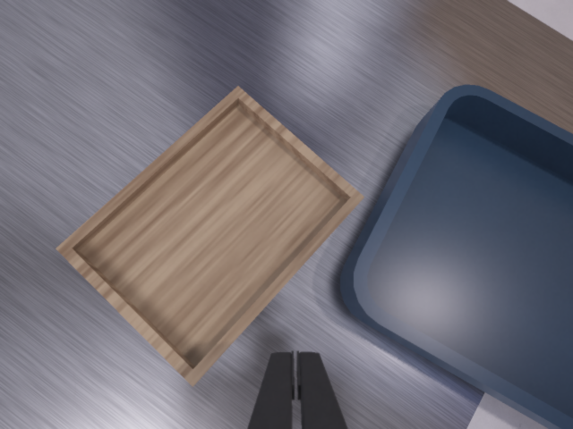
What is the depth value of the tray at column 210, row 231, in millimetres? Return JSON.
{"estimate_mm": 207}
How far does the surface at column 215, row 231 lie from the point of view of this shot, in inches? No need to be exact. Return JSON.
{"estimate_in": 8}
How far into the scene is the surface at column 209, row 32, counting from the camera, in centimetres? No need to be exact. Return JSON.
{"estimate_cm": 24}
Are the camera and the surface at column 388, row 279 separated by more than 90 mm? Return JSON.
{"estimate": true}
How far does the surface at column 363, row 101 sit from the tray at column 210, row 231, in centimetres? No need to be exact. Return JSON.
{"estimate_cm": 12}
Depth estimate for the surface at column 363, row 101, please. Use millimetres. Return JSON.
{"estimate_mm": 237}
